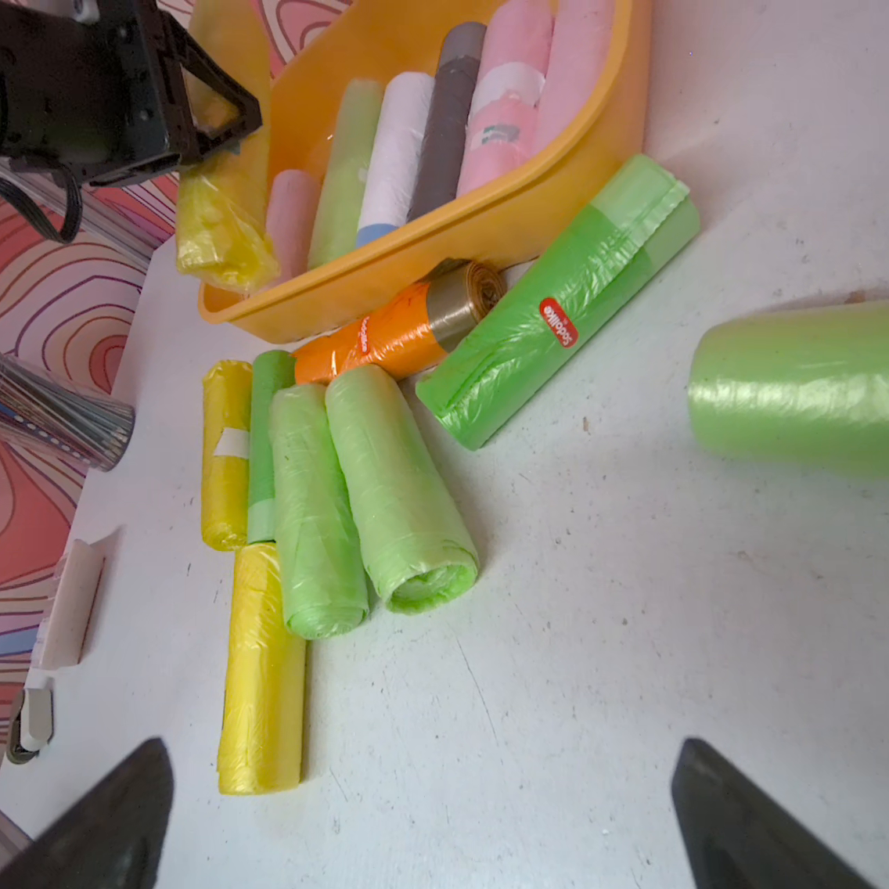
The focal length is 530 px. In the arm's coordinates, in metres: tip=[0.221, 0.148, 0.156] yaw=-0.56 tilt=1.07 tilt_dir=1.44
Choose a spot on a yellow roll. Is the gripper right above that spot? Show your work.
Yellow roll: pixel (267, 653)
Spot straight below the gripper: (662, 762)
Offset right in the image: about -0.205 m
Offset up in the image: about 0.050 m
Image right, in the arm's axes = (cos(yaw), sin(yaw)) = (cos(-0.56), sin(-0.56)) = (0.847, -0.531)
Image up, in the arm's axes = (-sin(yaw), cos(yaw)) = (0.531, 0.847)
Move = offset right * image right + offset up * image up = -0.205 * (0.847, -0.531) + 0.050 * (0.531, 0.847) = (-0.147, 0.151) m
New position = tip + move = (0.221, 0.148) + (-0.147, 0.151) = (0.074, 0.299) m
Distance to move = sqrt((-0.147)^2 + 0.151^2) = 0.211 m
Lined up (within 0.02 m)? 0.211 >= 0.02, so no
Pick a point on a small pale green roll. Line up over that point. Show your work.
Small pale green roll: pixel (324, 584)
Spot straight below the gripper: (662, 762)
Offset right in the image: about -0.150 m
Offset up in the image: about 0.077 m
Image right, in the arm's axes = (cos(yaw), sin(yaw)) = (cos(-0.56), sin(-0.56)) = (0.847, -0.531)
Image up, in the arm's axes = (-sin(yaw), cos(yaw)) = (0.531, 0.847)
Move = offset right * image right + offset up * image up = -0.150 * (0.847, -0.531) + 0.077 * (0.531, 0.847) = (-0.086, 0.145) m
New position = tip + move = (0.221, 0.148) + (-0.086, 0.145) = (0.135, 0.293) m
Distance to move = sqrt((-0.086)^2 + 0.145^2) = 0.169 m
Lined up already (within 0.02 m)? 0.169 >= 0.02, so no
